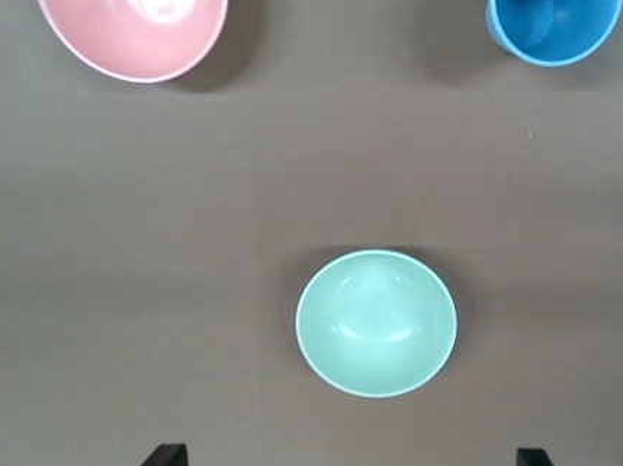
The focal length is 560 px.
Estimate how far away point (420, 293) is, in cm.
50.5
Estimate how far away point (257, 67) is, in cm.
45.9
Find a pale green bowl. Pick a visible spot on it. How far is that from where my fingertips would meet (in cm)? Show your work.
Where the fingertips would meet: pixel (357, 461), depth ≈ 16.4 cm
Pale green bowl: pixel (376, 324), depth ≈ 52.1 cm
Forward = object depth − fingertip depth = 52.1 − 16.4 = 35.7 cm
Right of the fingertips ≈ -0.5 cm
Down from the fingertips ≈ 0.3 cm
Straight-line distance = √(forward² + right² + down²) = √(35.7² + (-0.5)² + 0.3²) = 35.7 cm
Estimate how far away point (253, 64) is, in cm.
45.8
